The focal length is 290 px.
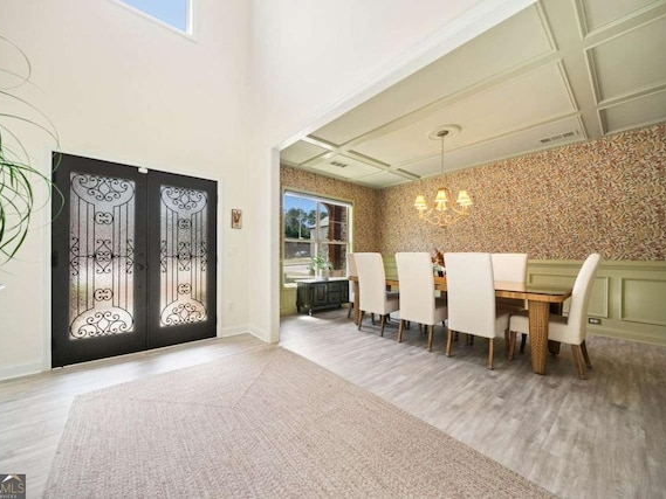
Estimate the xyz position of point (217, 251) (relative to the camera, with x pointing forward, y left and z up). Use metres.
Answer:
(3.57, 1.45, -0.03)

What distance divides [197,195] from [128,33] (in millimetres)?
1802

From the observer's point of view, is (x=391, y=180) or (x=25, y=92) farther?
(x=391, y=180)

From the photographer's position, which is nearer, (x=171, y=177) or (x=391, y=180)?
(x=171, y=177)

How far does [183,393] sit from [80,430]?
61 centimetres

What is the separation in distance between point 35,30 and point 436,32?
3.49 metres

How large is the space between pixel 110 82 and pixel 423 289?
13.0 ft

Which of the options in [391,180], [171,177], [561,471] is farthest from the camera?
[391,180]

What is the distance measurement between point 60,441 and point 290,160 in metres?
4.26

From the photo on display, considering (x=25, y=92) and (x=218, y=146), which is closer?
(x=25, y=92)

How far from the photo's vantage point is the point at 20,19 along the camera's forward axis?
2495 mm

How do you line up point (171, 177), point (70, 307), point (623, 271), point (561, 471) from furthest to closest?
point (623, 271), point (171, 177), point (70, 307), point (561, 471)

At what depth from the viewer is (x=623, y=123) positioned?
355 centimetres

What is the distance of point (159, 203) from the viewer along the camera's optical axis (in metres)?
3.18

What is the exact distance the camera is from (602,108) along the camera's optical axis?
10.5ft

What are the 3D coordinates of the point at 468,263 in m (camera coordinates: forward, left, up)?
(2.81, -1.29, -0.13)

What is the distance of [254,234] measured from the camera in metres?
3.76

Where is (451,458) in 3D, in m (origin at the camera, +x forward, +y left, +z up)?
(1.58, -0.63, -1.13)

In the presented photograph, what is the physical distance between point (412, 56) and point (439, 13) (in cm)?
27

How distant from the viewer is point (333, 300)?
206 inches

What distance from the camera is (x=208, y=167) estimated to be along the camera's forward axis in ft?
11.6

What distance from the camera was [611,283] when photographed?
3.90 m

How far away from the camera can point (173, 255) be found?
3261 millimetres
